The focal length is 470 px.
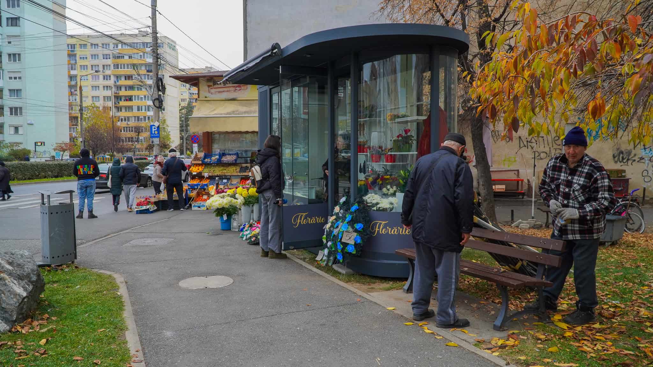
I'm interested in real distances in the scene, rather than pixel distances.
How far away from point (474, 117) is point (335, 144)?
416 centimetres

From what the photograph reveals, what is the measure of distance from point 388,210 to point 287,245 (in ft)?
5.78

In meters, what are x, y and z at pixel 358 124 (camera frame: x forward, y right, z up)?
(6.65, 0.45, 0.84)

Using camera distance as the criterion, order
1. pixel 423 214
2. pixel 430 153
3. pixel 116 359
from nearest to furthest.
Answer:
1. pixel 116 359
2. pixel 423 214
3. pixel 430 153

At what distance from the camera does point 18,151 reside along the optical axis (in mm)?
45156

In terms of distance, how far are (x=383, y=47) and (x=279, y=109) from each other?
2240mm

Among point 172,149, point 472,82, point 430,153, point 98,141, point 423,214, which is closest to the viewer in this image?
point 423,214

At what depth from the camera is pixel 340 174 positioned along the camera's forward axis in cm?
735

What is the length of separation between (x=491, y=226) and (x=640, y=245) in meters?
5.86

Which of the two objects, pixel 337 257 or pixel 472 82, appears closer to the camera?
pixel 337 257

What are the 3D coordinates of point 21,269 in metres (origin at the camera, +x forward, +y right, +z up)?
(4.75, -3.11, -0.88)

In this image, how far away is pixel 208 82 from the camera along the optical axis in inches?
757

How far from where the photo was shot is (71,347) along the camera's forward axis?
13.2 ft

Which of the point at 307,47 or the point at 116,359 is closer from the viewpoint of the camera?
the point at 116,359

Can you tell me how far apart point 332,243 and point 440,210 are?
8.13 ft

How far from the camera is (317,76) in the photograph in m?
7.55

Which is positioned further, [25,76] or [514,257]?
[25,76]

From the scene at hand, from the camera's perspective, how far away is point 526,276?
464cm

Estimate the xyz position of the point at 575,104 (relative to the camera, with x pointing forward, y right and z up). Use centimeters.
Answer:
(546, 291, 92)

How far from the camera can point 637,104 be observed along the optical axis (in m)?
2.96

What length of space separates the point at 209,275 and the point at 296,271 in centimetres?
125

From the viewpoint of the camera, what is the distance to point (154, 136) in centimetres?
2033

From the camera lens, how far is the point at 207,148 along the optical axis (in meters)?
20.6
